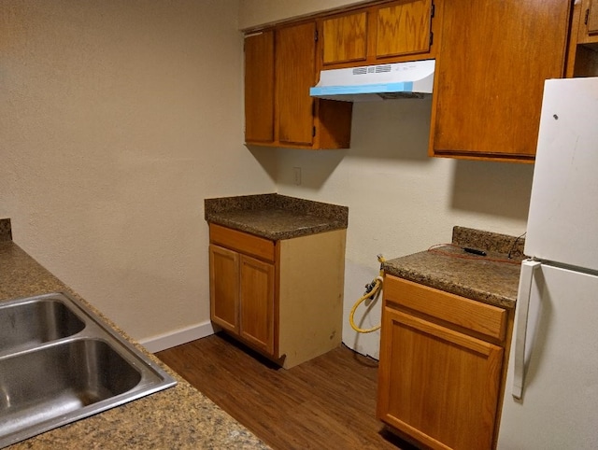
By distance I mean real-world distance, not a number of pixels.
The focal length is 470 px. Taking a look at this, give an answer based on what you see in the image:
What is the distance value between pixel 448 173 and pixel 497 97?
61cm

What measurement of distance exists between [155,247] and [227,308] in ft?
2.07

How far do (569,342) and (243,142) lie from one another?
7.94ft

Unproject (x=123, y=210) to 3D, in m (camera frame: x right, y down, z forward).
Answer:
(-1.06, -0.09, 2.84)

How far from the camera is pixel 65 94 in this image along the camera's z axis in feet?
8.37

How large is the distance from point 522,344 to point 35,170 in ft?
8.05

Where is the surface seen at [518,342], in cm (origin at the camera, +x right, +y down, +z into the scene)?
(75, 40, 162)

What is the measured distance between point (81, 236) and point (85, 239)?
0.09 ft

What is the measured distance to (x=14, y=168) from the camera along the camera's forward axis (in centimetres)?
245

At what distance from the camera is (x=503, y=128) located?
1909 millimetres

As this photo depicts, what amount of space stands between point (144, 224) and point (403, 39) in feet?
6.05

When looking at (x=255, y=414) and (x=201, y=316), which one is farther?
(x=201, y=316)

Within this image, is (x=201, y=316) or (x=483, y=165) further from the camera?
(x=201, y=316)

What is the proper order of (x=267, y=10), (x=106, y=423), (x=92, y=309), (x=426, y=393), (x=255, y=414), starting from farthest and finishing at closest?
(x=267, y=10)
(x=255, y=414)
(x=426, y=393)
(x=92, y=309)
(x=106, y=423)

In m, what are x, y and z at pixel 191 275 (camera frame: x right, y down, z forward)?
(-0.74, 0.35, 3.22)

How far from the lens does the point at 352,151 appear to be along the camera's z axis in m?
2.98

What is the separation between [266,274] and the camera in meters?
2.84

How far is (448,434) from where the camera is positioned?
1.98 m

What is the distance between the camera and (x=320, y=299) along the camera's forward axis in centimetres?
304

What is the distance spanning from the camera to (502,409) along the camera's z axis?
1.77 metres

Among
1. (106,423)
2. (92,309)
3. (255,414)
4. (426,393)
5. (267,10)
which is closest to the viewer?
(106,423)

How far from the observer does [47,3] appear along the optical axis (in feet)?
7.95
